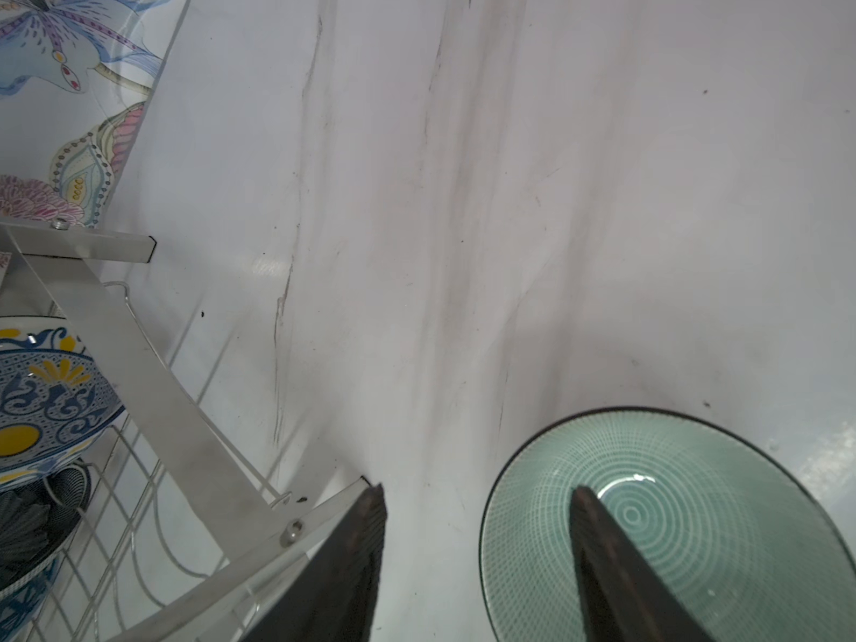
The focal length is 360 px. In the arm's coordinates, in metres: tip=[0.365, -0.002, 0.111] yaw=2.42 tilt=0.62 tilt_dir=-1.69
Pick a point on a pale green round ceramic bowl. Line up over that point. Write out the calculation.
Pale green round ceramic bowl: pixel (782, 569)
Spot straight below the gripper: (510, 452)
Offset right in the image: about 0.087 m
Offset up in the image: about -0.032 m
Image right, in the arm's axes = (cos(yaw), sin(yaw)) = (cos(2.42), sin(2.42)) = (-0.751, 0.661)
Image up, in the arm's axes = (-sin(yaw), cos(yaw)) = (-0.661, -0.751)
Move = offset right * image right + offset up * image up = 0.087 * (-0.751, 0.661) + (-0.032) * (-0.661, -0.751) = (-0.044, 0.082) m
Target = tip + move = (0.365, -0.002) + (-0.044, 0.082) = (0.321, 0.080) m
Length of the move = sqrt((-0.044)^2 + 0.082^2) = 0.093 m
Already lined up (within 0.02 m)? 0.093 >= 0.02, so no
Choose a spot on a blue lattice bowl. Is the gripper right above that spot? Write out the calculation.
Blue lattice bowl: pixel (68, 396)
Spot straight below the gripper: (510, 452)
Offset right in the image: about -0.261 m
Offset up in the image: about 0.003 m
Image right, in the arm's axes = (cos(yaw), sin(yaw)) = (cos(2.42), sin(2.42)) = (-0.751, 0.661)
Image up, in the arm's axes = (-sin(yaw), cos(yaw)) = (-0.661, -0.751)
Move = offset right * image right + offset up * image up = -0.261 * (-0.751, 0.661) + 0.003 * (-0.661, -0.751) = (0.194, -0.175) m
Target = tip + move = (0.365, -0.002) + (0.194, -0.175) = (0.559, -0.177) m
Length of the move = sqrt(0.194^2 + (-0.175)^2) = 0.261 m
Lined up (within 0.02 m)? 0.261 >= 0.02, so no
